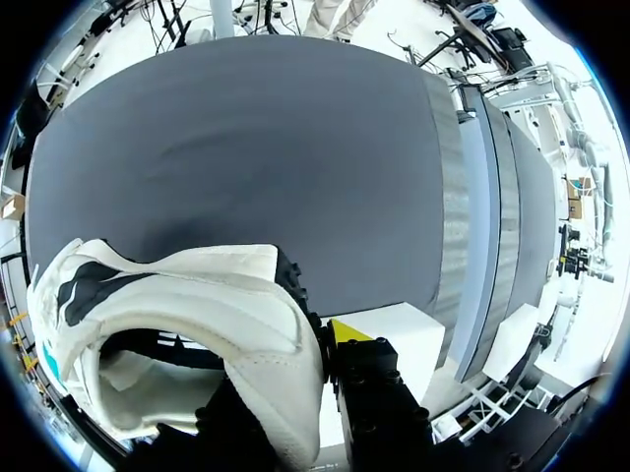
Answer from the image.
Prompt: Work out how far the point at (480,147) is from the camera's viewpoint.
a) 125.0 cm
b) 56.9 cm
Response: b

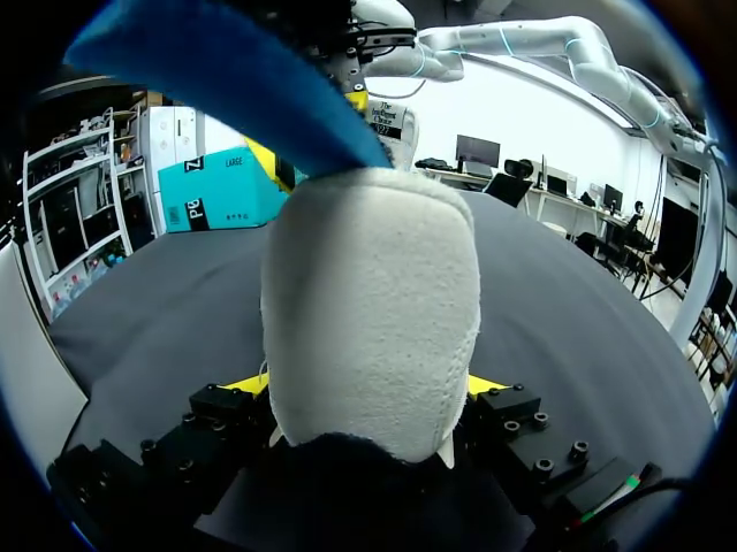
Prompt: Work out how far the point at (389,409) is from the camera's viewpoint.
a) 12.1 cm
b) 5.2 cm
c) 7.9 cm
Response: b

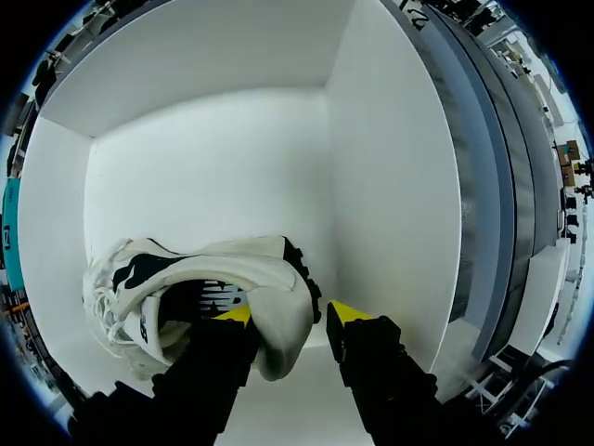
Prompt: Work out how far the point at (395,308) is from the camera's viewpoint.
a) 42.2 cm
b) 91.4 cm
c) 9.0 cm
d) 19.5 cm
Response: c

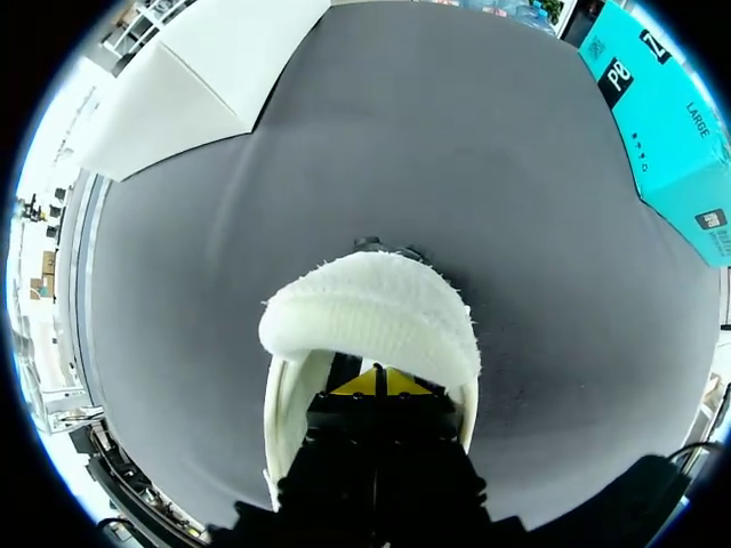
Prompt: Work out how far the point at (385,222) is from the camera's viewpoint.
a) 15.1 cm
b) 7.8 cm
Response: a

